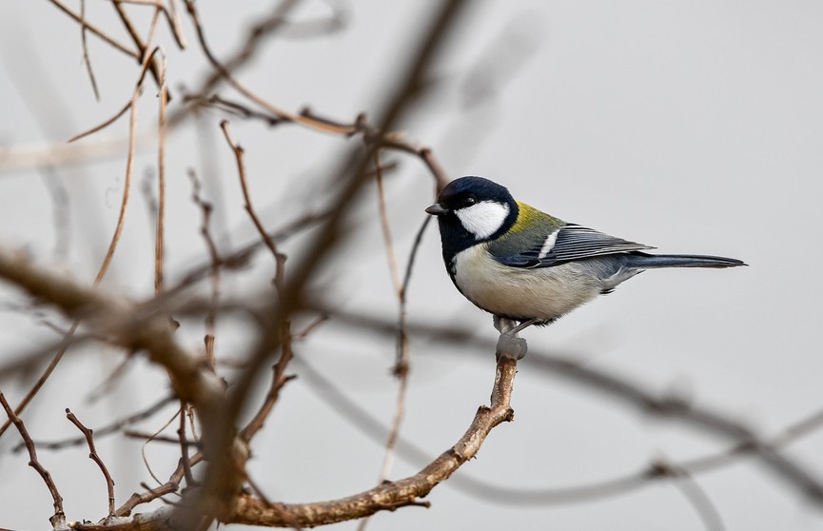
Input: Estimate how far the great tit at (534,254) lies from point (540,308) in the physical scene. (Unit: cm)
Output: 2.9
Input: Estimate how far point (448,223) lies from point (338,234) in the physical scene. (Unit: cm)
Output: 30.7
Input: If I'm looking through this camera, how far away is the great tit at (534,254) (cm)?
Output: 58.5
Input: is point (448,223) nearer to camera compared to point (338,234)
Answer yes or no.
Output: no
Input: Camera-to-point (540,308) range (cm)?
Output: 56.7
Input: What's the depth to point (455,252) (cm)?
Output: 57.8
